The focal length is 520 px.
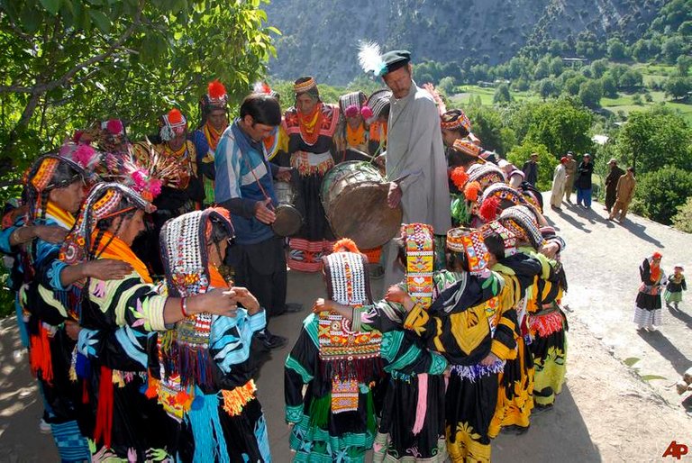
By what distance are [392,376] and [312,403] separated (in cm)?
53

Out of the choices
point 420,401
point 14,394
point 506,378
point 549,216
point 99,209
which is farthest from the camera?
point 549,216

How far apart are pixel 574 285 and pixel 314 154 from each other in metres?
8.09

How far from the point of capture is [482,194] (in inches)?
172

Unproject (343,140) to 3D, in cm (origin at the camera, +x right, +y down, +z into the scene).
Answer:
(-3, -115, 664)

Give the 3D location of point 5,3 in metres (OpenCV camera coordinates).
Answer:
(-2.00, -1.34, 3.07)

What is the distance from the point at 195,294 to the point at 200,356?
32 cm

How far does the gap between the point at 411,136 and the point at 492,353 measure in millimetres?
2222

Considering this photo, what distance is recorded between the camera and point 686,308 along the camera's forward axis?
10914mm

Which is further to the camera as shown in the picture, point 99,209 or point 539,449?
point 539,449

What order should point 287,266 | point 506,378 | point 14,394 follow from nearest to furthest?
point 506,378 → point 14,394 → point 287,266

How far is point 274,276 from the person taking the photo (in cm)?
497

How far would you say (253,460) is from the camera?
2.77 m

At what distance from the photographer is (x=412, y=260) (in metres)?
2.98

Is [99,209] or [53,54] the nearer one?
[99,209]

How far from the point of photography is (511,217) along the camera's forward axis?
3.77m

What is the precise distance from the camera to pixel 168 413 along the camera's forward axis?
9.11ft

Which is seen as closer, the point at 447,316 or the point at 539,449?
the point at 447,316

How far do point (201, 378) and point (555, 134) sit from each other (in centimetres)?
5992

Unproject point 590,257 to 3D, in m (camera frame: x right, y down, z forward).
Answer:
(6.18, 0.65, 13.19)

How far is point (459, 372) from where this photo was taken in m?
3.34

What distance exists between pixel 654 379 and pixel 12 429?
8.71 meters

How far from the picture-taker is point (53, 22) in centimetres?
368
